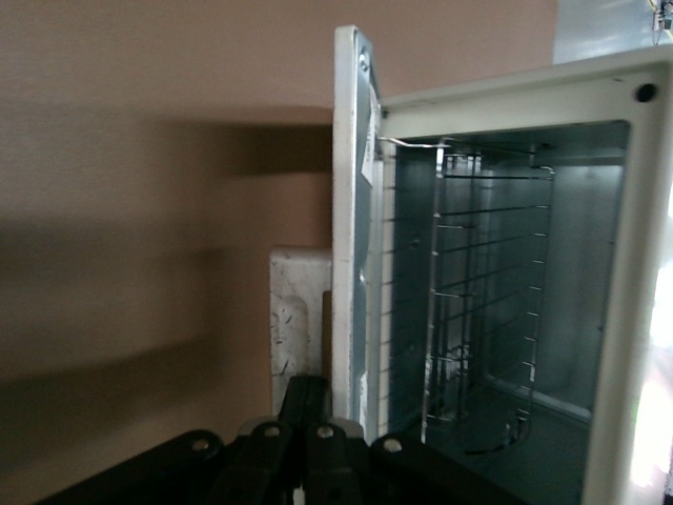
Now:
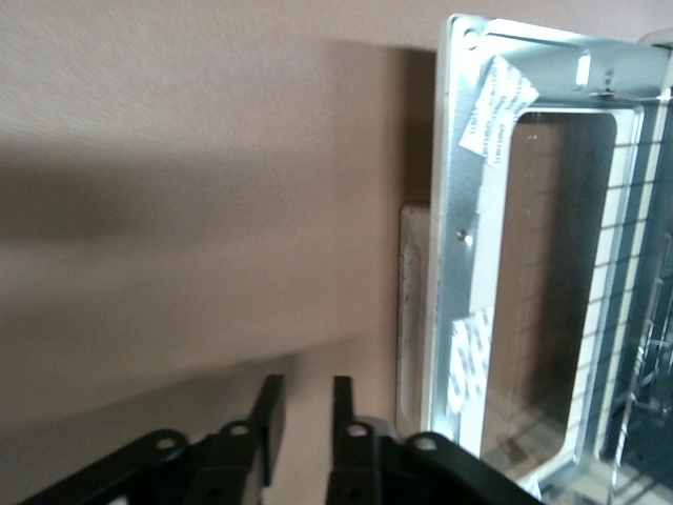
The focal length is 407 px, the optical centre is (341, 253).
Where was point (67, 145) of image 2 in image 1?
out of view
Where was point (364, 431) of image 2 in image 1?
on the gripper
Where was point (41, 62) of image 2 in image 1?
out of view
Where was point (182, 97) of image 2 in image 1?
out of view
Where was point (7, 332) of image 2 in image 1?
out of view
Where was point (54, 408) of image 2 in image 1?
out of view
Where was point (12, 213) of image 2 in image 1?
out of view
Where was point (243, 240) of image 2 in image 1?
out of view
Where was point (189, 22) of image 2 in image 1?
out of view
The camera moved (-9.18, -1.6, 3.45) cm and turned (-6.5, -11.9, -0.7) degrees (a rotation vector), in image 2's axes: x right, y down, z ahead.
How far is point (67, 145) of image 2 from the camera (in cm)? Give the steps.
In image 1: out of view, so can't triangulate
Depth ≈ 12.2 cm
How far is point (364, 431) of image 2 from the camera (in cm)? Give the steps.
In image 1: it moves with the camera, so can't triangulate
Depth ≈ 10.6 cm
